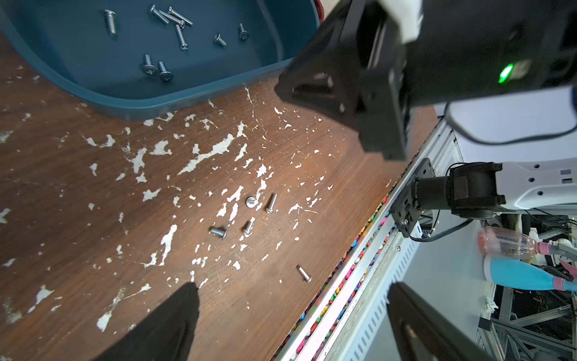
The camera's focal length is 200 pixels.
**Question:** Which way is the small silver screw at pixel 215,231 from the fingertips, left or right, and how far (centimeters)? No need to be exact.
**Answer:** Left 8 cm.

